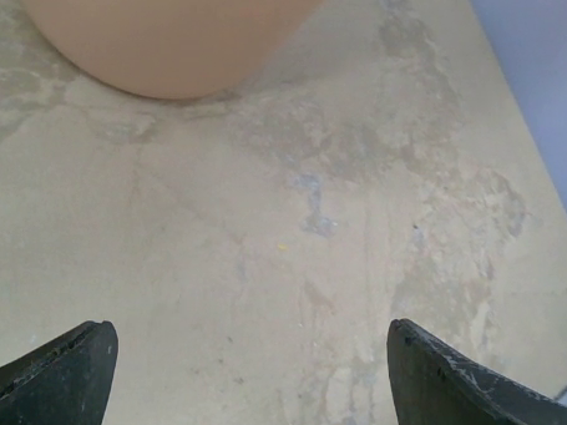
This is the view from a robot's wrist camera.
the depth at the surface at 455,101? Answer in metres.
Seen from the camera, the surface at 455,101 lies at a depth of 0.598 m.

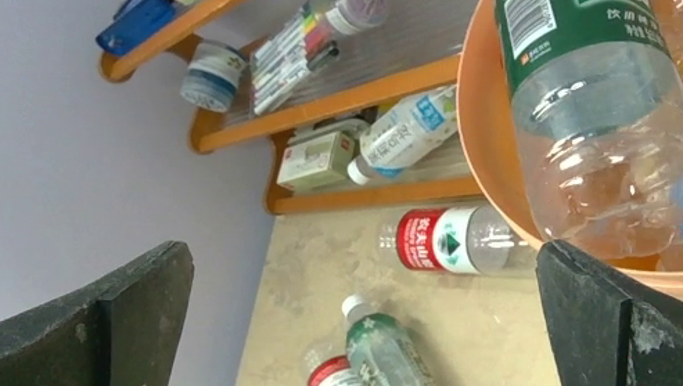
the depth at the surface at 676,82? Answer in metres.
Seen from the camera, the surface at 676,82 lies at a depth of 0.221 m.

